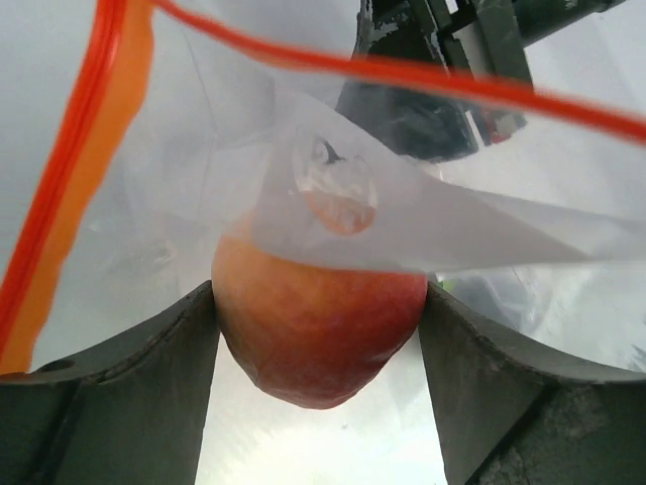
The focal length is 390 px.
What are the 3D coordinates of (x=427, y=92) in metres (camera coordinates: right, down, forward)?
(0.040, -0.060, 0.156)

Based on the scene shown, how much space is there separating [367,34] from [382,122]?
0.037 m

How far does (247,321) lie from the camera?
0.110 m

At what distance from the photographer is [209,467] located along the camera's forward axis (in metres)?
0.192

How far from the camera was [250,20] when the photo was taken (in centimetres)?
21.5

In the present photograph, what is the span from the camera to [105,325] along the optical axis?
17.9cm

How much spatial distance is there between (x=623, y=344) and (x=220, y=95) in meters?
0.355

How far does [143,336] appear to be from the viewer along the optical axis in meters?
0.092

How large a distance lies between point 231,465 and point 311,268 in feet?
0.476

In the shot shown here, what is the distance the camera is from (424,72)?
0.150 meters

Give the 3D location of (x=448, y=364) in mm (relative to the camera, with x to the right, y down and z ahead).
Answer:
(35, 34, 110)

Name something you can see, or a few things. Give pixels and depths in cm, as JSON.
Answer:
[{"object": "orange-peach fruit", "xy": [314, 349], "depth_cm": 10.5}]

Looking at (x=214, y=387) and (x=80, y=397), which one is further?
(x=214, y=387)

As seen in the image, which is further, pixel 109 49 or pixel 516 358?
pixel 109 49

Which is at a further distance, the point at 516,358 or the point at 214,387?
the point at 214,387

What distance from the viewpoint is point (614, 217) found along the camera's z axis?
314mm

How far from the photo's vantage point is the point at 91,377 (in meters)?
0.064

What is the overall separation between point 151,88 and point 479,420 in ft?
0.660
